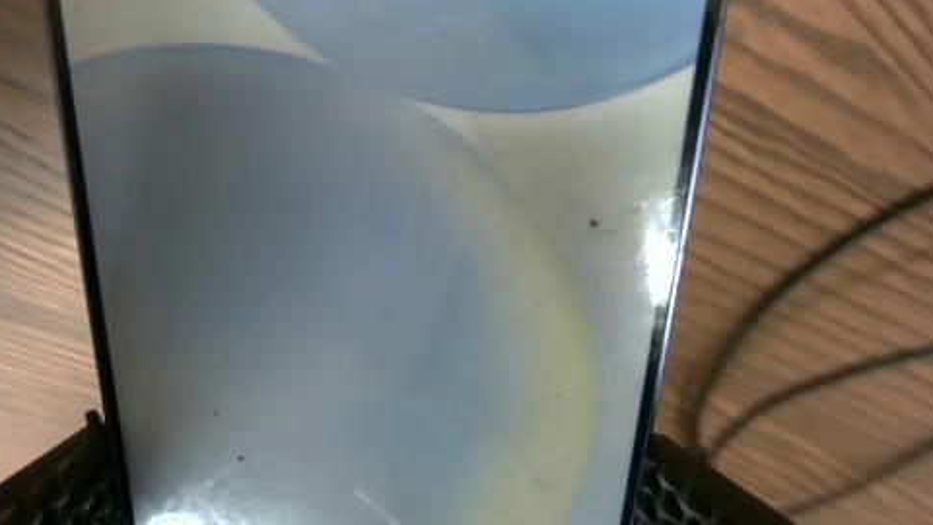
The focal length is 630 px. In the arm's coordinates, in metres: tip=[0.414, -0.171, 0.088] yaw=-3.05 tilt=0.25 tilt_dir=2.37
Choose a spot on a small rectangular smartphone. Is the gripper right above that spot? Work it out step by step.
Small rectangular smartphone: at (387, 78)
Spot straight below the gripper: (380, 461)
Error right in the picture ≈ 0.002 m
Error up in the picture ≈ 0.056 m
Picture right, in the arm's axes = (cos(yaw), sin(yaw)) = (cos(-3.05), sin(-3.05)) = (-0.996, -0.091)
Picture up, in the arm's axes = (-sin(yaw), cos(yaw)) = (0.091, -0.996)
Move = error right · picture right + error up · picture up = 0.002 · (-0.996, -0.091) + 0.056 · (0.091, -0.996) = (0.003, -0.056) m
Goal = tip + move = (0.414, -0.171) + (0.003, -0.056) = (0.417, -0.227) m
Length of the move = √(0.003² + (-0.056)²) = 0.056 m
Lined up (within 0.02 m)? 0.056 ≥ 0.02, so no
